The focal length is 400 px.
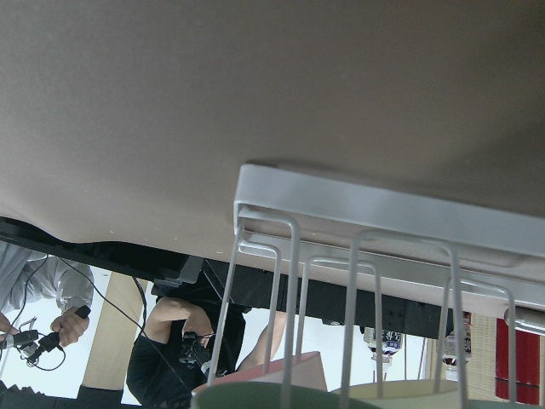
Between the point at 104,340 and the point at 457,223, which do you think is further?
the point at 104,340

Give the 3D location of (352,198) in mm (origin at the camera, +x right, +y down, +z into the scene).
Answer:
(27, -3, 136)

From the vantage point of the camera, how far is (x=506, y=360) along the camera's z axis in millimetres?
640

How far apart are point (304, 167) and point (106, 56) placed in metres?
0.069

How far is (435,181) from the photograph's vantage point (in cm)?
12.7

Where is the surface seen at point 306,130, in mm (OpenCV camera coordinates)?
(9, -21, 109)

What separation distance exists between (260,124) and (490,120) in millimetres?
57

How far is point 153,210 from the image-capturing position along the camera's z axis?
25.3 centimetres

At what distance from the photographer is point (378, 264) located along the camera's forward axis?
0.255 m

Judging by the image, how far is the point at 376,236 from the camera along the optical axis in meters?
0.162

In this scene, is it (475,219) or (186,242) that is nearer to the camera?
(475,219)

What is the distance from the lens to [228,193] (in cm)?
18.3

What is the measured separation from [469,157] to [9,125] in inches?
6.14

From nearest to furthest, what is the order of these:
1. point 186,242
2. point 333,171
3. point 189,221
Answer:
point 333,171 → point 189,221 → point 186,242

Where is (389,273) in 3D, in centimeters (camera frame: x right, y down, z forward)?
(7.5, 4.3, 25.6)

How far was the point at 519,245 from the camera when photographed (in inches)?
5.30

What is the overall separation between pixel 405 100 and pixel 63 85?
89 mm

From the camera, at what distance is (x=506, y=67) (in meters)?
0.072

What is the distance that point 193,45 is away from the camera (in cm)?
8.1

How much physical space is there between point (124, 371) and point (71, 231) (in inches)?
27.51

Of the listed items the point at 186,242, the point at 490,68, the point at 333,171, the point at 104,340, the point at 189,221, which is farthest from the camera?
the point at 104,340

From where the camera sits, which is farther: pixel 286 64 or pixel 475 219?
pixel 475 219

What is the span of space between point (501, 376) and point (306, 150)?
0.697 metres
